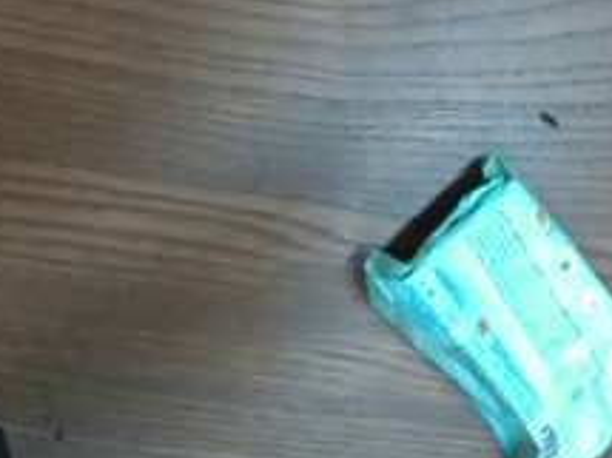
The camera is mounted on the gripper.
Distance from point (x=149, y=351) to point (x=602, y=103)? I need it in centimetres. Return JSON. Answer: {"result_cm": 20.0}
For the log: distance between point (x=604, y=448) and point (x=123, y=118)? I need it in centimetres. Return JSON. Answer: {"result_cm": 22.2}
Along the viewing direction, how far away is point (x=602, y=103)? I need it in centimetres. Return JSON. Answer: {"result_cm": 36.1}
How far into the scene is point (x=411, y=211), counting from the camera? I need it in centimetres. Return JSON. Answer: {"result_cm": 36.0}
How far into the scene is point (x=604, y=448), counting from the camera? I need it in centimetres. Return JSON. Answer: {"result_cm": 35.7}
Along the viewing direction, how far away is point (x=206, y=362)? I need it in centimetres. Return JSON. Answer: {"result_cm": 36.1}
